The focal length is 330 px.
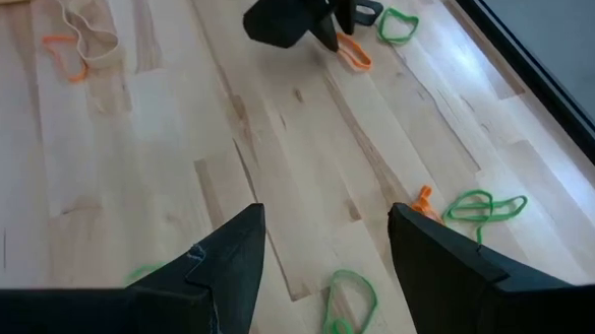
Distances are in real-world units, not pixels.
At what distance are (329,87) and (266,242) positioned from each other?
0.188 metres

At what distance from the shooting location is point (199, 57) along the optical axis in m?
0.383

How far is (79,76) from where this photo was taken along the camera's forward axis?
359 mm

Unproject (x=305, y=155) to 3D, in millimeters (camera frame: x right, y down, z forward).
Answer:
(8, -11, 336)

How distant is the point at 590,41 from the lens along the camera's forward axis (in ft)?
5.106

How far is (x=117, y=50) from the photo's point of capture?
36.8 cm

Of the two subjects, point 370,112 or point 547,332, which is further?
point 370,112

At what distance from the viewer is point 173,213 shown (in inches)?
11.83

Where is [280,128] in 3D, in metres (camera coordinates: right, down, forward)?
(-0.018, -0.041, 0.348)

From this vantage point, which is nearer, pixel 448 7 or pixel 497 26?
pixel 497 26

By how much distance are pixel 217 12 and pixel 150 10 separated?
83 mm

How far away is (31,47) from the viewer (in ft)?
1.221

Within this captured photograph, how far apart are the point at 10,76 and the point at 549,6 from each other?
2223mm

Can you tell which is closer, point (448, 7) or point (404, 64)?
point (404, 64)

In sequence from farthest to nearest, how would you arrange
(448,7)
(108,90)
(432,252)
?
(448,7) > (108,90) > (432,252)

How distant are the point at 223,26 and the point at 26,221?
0.290 metres

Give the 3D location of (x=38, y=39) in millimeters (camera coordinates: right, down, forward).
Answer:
(-298, -147, 378)

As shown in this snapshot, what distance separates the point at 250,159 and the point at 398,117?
6.67 inches

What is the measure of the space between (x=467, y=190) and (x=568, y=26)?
6.214 ft

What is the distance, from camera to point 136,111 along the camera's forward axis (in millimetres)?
345

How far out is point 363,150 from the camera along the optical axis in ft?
1.126

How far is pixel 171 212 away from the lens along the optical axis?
0.987 feet

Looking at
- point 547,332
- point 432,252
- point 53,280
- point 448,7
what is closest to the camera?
point 547,332
